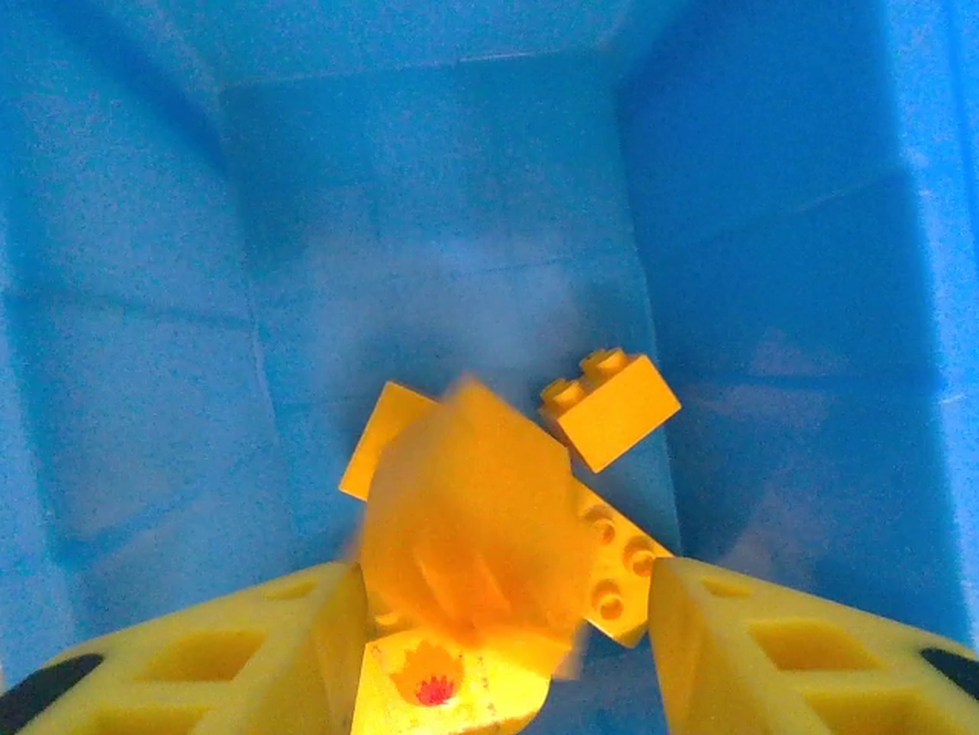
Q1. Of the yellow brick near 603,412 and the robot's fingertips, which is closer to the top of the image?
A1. The yellow brick near 603,412 is nearer the top of the image than the robot's fingertips.

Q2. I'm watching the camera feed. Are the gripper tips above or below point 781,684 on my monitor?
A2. The gripper tips appear above point 781,684 in the image.

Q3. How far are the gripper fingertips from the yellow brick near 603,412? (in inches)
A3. approx 3.3 inches

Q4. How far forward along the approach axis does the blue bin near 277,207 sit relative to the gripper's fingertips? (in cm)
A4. That'd be 12.0 centimeters.

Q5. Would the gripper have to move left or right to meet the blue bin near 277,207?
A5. Left, judging by the image.

